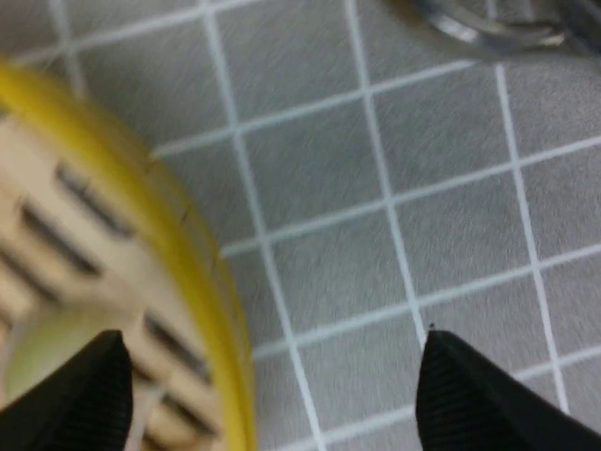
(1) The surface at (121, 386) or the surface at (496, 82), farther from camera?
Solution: The surface at (496, 82).
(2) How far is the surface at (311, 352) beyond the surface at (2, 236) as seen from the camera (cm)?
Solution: 4.7 cm.
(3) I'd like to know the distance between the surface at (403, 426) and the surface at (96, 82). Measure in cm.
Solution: 17.2 cm.
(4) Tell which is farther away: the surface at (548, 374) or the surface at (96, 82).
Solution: The surface at (548, 374).
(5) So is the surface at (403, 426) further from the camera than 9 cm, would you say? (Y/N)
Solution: Y.
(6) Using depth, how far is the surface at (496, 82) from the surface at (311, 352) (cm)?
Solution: 12.0 cm.
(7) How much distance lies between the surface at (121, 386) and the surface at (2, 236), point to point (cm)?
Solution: 8.8 cm.
